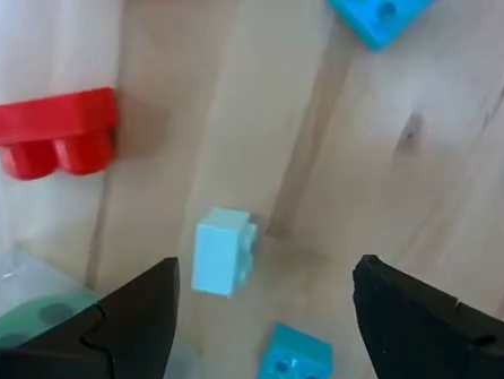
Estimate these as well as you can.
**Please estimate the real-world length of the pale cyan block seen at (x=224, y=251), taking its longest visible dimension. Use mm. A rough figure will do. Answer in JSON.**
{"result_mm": 42}

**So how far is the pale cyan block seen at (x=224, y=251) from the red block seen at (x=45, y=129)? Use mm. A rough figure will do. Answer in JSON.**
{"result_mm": 99}

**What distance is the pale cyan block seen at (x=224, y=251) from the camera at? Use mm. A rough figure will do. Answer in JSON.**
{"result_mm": 162}

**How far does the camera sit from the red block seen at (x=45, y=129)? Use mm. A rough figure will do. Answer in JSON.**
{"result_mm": 166}

